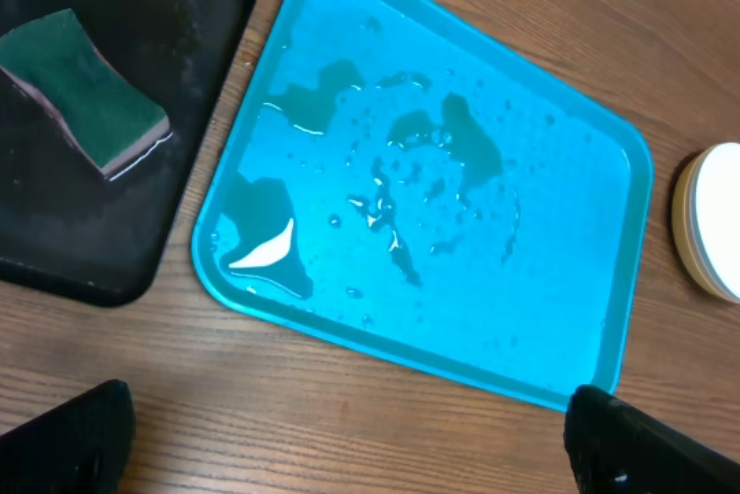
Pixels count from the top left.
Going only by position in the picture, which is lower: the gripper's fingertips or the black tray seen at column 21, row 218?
In the picture, the gripper's fingertips appear lower than the black tray seen at column 21, row 218.
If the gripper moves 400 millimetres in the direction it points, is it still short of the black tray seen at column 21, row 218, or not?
nope
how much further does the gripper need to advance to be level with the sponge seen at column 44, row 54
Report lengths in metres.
0.218 metres in the pointing direction.
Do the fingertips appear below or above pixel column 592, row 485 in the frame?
In the frame, the fingertips are above pixel column 592, row 485.
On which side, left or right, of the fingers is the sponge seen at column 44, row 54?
The sponge seen at column 44, row 54? left.
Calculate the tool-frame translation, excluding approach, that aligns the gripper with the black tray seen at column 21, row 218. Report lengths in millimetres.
The gripper should go 206 millimetres left and 33 millimetres down.
